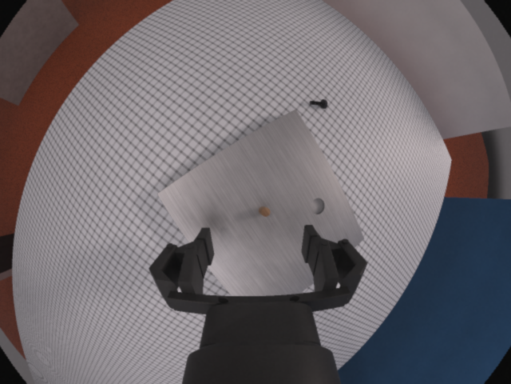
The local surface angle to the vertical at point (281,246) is 90°.
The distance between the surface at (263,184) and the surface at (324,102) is 0.13 m.
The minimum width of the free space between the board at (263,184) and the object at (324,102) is 0.03 m.
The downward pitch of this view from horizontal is 80°.
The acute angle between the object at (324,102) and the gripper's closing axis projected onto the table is 4°.
